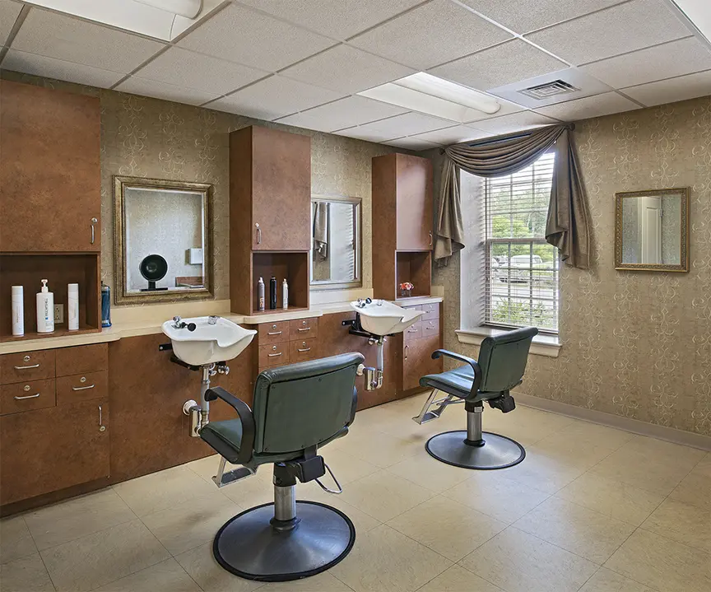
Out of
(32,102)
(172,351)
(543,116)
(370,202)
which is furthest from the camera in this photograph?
(370,202)

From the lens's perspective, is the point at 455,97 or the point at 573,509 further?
the point at 455,97

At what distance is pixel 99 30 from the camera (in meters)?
2.58

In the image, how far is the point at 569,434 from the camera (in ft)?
14.0

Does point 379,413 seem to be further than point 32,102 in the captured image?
Yes

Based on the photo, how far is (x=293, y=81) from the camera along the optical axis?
11.1 feet

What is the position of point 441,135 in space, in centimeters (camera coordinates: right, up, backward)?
(78, 146, -491)

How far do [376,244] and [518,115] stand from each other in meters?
1.76

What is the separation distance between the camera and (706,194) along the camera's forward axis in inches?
151

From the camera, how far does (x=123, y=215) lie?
3629mm

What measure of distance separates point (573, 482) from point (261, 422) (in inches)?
84.0

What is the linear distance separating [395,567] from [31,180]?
9.08 feet

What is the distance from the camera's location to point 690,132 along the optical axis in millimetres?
3873

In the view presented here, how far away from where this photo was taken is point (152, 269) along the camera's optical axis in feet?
12.4

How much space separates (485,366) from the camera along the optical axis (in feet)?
11.5

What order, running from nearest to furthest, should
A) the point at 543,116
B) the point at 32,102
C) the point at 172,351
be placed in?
the point at 32,102 → the point at 172,351 → the point at 543,116

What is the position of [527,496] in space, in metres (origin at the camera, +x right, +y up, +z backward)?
(1.03, -1.20, -3.22)

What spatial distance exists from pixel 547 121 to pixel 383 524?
341cm

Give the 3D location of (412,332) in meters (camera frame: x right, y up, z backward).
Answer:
(0.56, -0.35, -5.25)

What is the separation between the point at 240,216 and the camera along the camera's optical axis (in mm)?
4062

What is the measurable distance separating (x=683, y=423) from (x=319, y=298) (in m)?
3.05

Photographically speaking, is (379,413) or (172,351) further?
(379,413)

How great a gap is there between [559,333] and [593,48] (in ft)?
8.32
